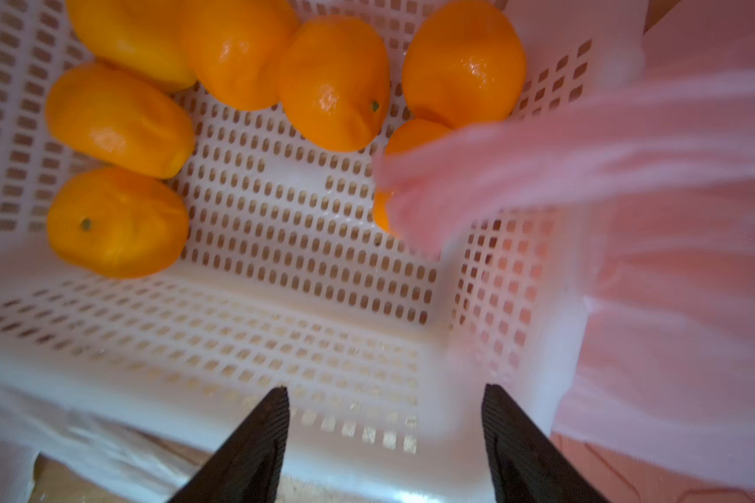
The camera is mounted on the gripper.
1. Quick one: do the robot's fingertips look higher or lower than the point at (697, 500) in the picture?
higher
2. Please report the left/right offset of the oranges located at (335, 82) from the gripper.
left by 0.030 m
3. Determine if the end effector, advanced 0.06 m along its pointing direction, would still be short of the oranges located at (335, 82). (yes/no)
yes
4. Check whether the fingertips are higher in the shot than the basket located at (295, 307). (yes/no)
no
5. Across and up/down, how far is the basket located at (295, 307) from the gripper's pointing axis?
left by 0.074 m; down by 0.060 m
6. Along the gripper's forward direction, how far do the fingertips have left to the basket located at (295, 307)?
0.118 m
